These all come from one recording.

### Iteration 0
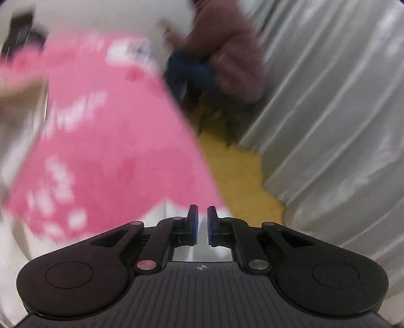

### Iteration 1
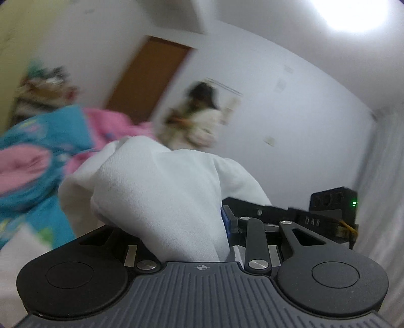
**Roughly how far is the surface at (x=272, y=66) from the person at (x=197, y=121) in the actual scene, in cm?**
137.0cm

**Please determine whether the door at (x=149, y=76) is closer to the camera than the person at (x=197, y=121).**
No

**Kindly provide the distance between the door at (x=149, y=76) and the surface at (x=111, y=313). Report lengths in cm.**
267.0cm

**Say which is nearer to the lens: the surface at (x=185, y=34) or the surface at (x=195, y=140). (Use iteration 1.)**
The surface at (x=195, y=140)

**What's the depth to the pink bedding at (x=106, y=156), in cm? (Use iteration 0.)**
20.4cm

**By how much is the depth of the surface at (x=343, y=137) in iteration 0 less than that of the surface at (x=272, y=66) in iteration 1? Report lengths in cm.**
132.3cm

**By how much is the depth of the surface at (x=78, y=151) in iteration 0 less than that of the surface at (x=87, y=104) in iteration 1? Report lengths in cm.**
183.2cm

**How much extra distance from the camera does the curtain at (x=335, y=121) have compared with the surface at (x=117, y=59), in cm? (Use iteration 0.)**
32.9cm

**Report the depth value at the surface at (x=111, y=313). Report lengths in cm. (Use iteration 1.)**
3.8cm

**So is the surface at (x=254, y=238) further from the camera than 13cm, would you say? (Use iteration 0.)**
No

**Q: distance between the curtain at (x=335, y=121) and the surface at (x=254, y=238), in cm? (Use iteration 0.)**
88.9cm

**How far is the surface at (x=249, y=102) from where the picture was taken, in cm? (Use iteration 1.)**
207.8cm

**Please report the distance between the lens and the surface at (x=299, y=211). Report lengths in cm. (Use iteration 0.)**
88.4cm

